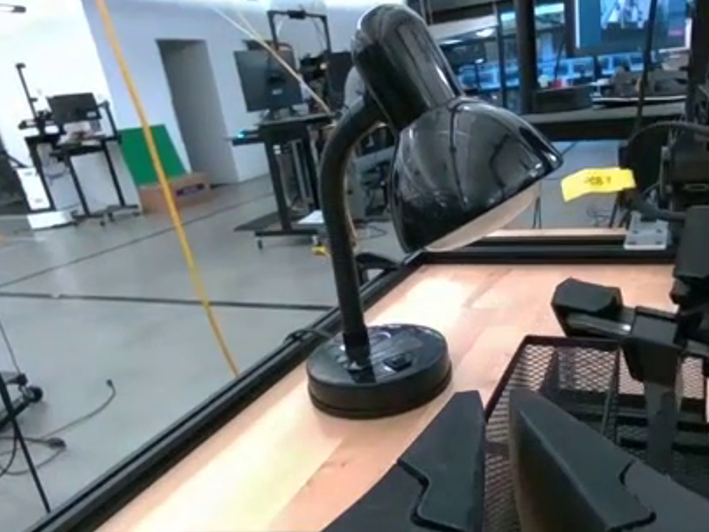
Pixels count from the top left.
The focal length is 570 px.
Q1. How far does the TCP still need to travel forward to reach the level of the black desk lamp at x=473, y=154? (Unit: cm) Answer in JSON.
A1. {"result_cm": 25.5}

